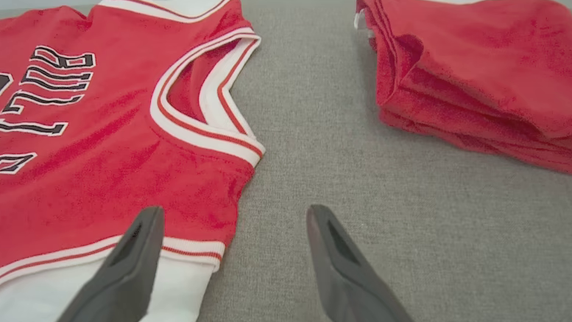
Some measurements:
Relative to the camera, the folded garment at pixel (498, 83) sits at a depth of 0.203 metres.
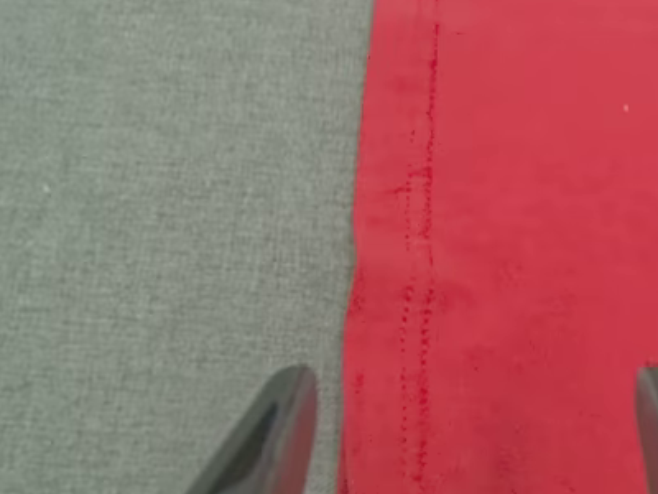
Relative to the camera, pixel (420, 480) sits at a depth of 0.147 metres.
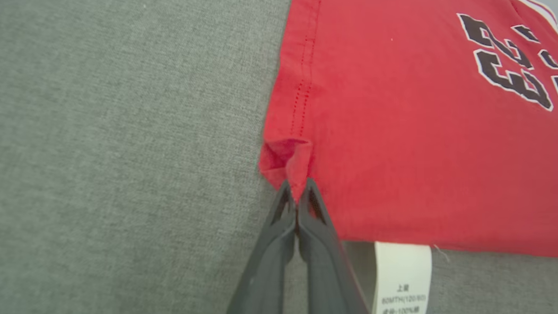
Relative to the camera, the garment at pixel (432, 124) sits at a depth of 0.136 metres.
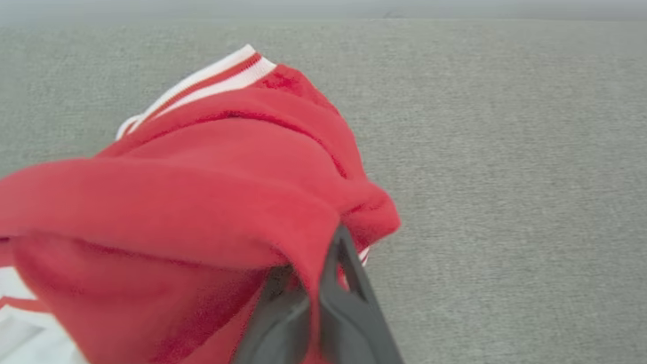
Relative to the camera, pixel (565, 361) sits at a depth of 0.199 metres.
